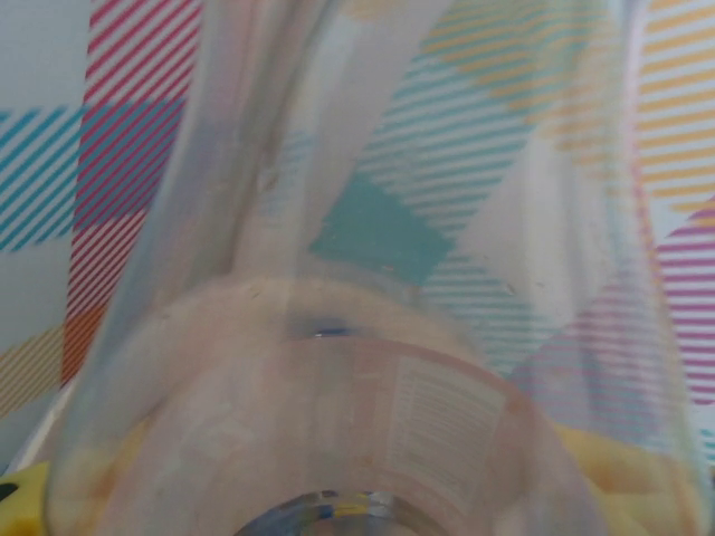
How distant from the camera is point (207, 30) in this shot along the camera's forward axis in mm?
249

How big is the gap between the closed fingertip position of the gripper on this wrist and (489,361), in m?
0.237

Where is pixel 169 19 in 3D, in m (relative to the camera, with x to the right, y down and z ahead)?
(-0.092, -0.127, 0.220)

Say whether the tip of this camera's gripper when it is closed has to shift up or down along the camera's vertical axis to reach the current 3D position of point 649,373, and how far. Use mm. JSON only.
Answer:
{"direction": "down", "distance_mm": 29}

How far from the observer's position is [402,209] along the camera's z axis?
0.971 ft

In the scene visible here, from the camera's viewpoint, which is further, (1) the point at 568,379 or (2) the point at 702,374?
(1) the point at 568,379

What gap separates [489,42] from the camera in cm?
23.6

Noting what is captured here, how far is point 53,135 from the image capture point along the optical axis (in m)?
0.211

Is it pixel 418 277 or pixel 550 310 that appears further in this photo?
pixel 418 277

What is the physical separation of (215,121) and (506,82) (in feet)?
0.610

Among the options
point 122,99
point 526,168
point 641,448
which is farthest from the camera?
point 641,448

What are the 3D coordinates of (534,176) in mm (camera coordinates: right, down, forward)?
(108, -54, 256)

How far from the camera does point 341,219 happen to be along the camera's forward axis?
317mm

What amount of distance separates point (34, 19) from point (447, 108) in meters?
0.202

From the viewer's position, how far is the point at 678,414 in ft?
0.868

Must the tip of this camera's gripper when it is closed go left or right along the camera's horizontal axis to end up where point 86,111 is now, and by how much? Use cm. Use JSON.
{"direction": "left", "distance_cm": 13.3}

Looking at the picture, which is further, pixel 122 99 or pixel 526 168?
pixel 526 168

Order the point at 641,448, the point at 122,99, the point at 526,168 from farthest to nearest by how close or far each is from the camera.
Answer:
1. the point at 641,448
2. the point at 526,168
3. the point at 122,99

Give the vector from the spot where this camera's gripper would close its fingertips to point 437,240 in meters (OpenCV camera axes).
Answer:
(0.057, -0.055, 0.202)

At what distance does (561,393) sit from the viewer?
29.4 centimetres

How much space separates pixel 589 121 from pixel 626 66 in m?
0.029

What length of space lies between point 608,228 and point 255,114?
0.233 meters

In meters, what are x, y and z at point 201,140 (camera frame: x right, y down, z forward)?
(-0.103, -0.089, 0.301)

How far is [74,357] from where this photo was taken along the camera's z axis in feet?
1.172

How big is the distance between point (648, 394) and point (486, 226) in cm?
14.5

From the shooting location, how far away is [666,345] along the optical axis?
0.832 ft
